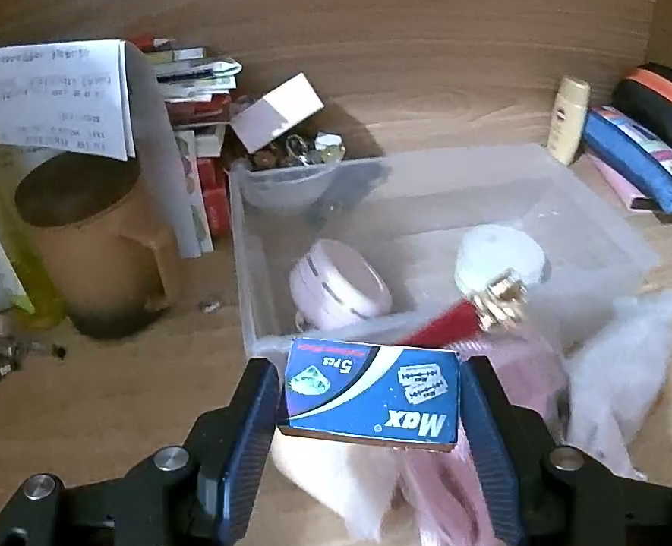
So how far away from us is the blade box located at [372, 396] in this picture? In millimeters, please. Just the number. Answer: 113
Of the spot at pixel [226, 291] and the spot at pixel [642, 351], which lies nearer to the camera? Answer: spot at pixel [642, 351]
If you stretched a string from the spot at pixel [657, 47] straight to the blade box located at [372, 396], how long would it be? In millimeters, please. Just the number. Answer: 583
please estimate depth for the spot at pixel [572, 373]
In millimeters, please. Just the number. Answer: 189
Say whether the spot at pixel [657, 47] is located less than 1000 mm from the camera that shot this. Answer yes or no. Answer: Yes.
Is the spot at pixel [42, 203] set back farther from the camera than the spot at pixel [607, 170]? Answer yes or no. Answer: No.
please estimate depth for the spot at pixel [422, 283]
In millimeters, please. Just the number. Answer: 344
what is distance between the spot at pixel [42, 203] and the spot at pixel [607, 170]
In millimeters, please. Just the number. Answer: 523
